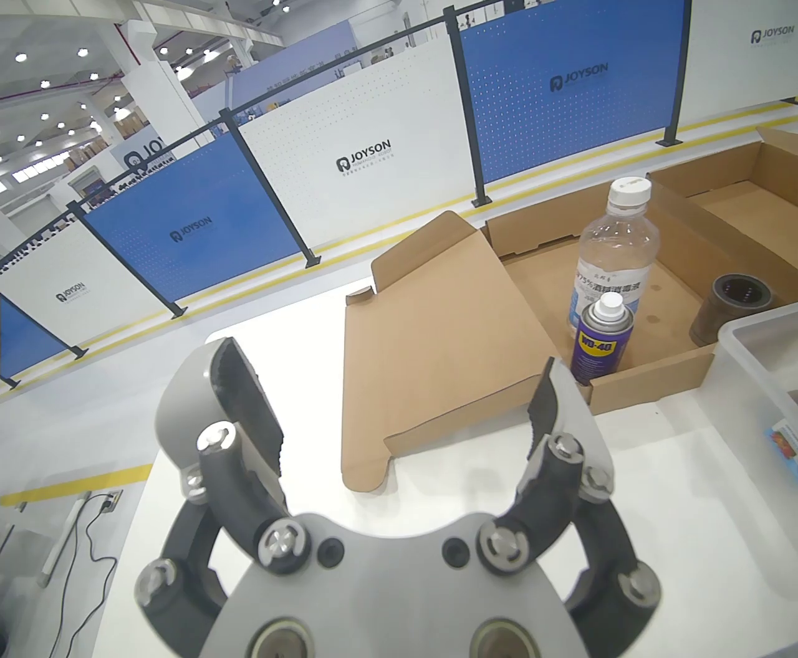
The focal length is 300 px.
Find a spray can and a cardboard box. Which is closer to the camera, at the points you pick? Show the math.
Spray can: pixel (605, 323), depth ≈ 25.5 cm
Cardboard box: pixel (447, 348), depth ≈ 37.3 cm
Comparison: 25.5 < 37.3
Answer: spray can
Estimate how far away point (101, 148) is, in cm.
262.3
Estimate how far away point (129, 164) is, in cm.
253.1
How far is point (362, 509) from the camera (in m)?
0.318
